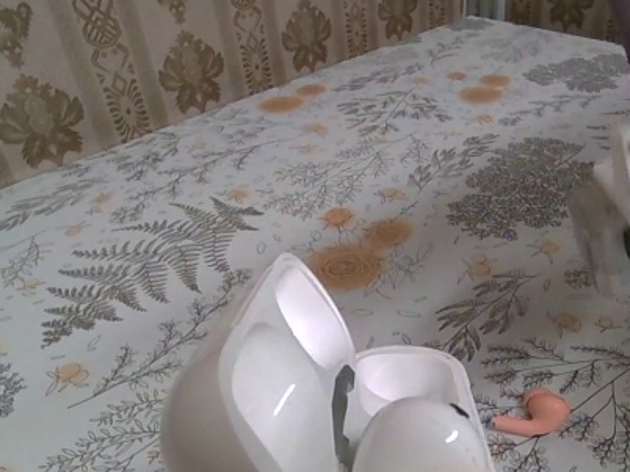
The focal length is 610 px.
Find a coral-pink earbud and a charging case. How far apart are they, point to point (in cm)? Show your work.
Coral-pink earbud: at (547, 410), depth ≈ 25.3 cm
Charging case: at (262, 425), depth ≈ 6.1 cm
Difference in the image plane ≈ 8.0 cm
Depth difference = 25.3 − 6.1 = 19.2 cm
Total distance = √(difference in the image plane² + depth difference²) = √(8.0² + 19.2²) = 20.8 cm
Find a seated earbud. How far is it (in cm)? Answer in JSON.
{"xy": [419, 471], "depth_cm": 6.5}
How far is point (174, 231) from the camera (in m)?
0.394
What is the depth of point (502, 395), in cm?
27.6
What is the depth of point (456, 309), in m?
0.323
